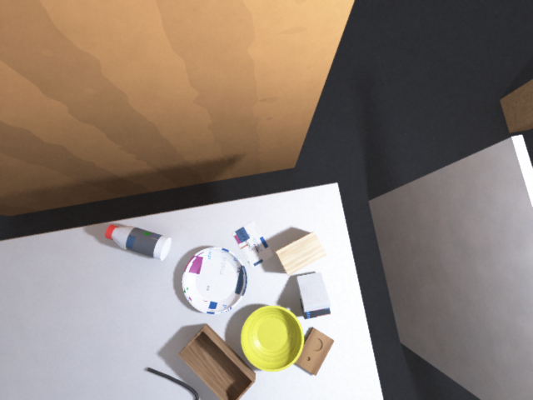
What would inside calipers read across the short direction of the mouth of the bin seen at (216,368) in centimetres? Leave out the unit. 6.1
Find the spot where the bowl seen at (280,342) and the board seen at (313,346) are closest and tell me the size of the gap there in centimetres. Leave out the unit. 1.3
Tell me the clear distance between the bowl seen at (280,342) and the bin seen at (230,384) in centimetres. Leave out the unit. 1.7
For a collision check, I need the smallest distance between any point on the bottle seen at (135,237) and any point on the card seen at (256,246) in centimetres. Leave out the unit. 13.0
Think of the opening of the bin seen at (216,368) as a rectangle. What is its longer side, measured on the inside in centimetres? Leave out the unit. 13.4
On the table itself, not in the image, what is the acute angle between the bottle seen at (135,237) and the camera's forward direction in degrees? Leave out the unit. 74
